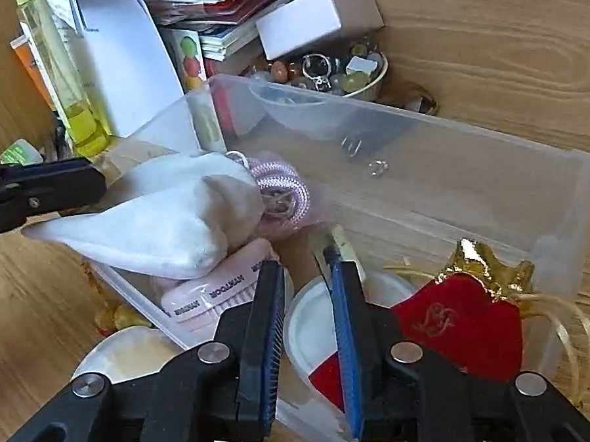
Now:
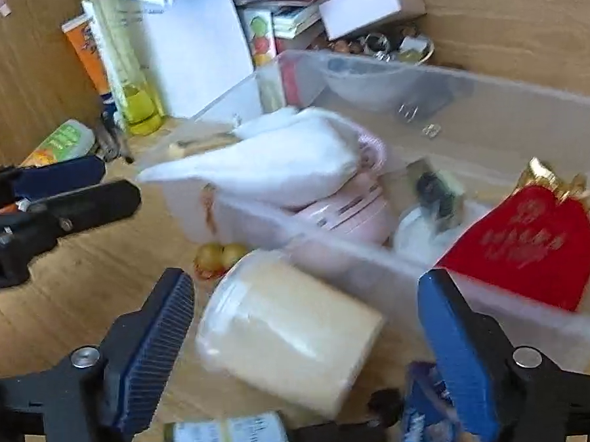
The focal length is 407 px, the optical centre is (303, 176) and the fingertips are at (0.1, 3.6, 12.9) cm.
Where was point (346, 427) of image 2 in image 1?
out of view
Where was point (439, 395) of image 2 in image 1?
out of view
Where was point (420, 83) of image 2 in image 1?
[359, 116]
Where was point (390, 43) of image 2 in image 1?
[333, 65]
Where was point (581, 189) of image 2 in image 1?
[519, 287]
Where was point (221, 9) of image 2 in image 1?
[145, 30]
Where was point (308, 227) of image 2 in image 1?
[169, 314]
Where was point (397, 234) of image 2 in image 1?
[293, 314]
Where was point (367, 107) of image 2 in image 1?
[310, 135]
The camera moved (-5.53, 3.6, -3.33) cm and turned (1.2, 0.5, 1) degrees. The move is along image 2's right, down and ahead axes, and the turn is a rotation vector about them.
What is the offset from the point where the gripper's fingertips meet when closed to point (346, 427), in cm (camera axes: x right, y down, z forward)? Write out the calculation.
In image 1: out of view, so can't triangulate
Depth by eye ≈ 15.1 cm
Right of the camera ≈ 1.9 cm
Down from the camera ≈ 10.9 cm
From the fingertips = (right, down, depth) − fingertips = (1.9, 10.9, 15.1) − (0.1, 3.6, 12.9) = (1.8, 7.3, 2.2) cm
Between the fingers? no
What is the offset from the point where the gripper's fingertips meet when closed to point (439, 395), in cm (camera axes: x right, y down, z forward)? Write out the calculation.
In image 1: out of view, so can't triangulate
Depth by eye ≈ 16.3 cm
Right of the camera ≈ 6.3 cm
Down from the camera ≈ 10.2 cm
From the fingertips = (right, down, depth) − fingertips = (6.3, 10.2, 16.3) − (0.1, 3.6, 12.9) = (6.2, 6.6, 3.4) cm
Between the fingers? no
